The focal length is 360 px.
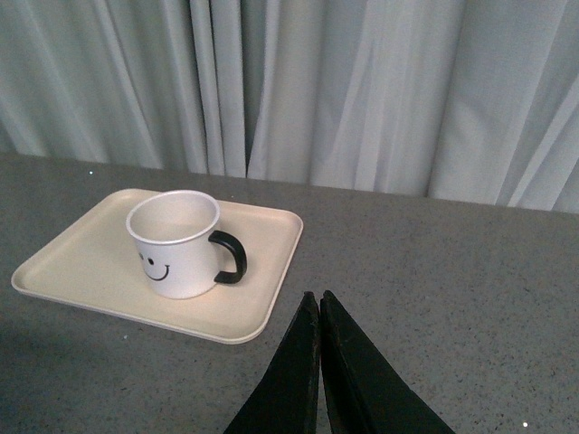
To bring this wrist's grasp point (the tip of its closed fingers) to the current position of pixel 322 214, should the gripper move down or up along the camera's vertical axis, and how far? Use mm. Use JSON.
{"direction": "up", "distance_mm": 32}

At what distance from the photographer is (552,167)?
18.66 inches

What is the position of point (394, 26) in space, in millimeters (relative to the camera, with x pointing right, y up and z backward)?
(123, 228, -417)

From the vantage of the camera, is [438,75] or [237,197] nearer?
[438,75]

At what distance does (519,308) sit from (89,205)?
0.592 meters

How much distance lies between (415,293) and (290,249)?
0.157m

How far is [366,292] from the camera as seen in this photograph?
396mm

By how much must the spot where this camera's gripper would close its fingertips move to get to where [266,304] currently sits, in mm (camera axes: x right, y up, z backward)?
(-33, -65, -281)

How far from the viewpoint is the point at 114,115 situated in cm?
61.5

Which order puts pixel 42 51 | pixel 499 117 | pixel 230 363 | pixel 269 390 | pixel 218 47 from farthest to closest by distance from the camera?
pixel 42 51
pixel 218 47
pixel 499 117
pixel 230 363
pixel 269 390

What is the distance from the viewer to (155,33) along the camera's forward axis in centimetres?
51.3

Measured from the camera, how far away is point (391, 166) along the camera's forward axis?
0.543 meters

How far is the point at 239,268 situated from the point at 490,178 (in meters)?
0.376

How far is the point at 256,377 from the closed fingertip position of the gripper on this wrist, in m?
0.243

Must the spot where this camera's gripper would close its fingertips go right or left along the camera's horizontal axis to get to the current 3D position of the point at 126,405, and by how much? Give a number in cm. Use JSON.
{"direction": "left", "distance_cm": 14.2}

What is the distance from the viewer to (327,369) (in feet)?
0.281

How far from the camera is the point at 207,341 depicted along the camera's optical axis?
0.344 m

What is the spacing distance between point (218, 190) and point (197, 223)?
0.193 m

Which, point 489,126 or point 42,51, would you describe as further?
point 42,51

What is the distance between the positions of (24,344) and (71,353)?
0.167ft

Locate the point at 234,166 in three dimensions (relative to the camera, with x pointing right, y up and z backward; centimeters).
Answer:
(-9.3, 9.2, -60.9)

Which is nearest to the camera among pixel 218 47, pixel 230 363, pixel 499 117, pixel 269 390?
pixel 269 390

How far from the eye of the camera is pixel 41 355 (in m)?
0.332

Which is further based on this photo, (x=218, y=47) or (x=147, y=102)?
(x=147, y=102)

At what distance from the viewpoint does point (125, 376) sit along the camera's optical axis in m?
0.313

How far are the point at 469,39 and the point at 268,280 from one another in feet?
1.202

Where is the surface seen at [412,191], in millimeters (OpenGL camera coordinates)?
(197, 49, -579)
